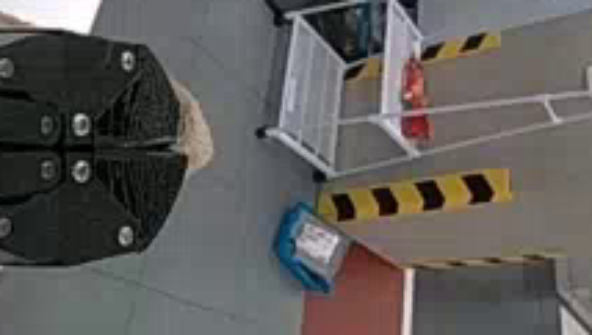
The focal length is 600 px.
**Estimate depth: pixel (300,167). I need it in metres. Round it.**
2.4 m

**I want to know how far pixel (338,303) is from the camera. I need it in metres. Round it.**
2.5 m

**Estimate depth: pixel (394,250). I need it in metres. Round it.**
2.7 m

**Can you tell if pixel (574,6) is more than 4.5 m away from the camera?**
no

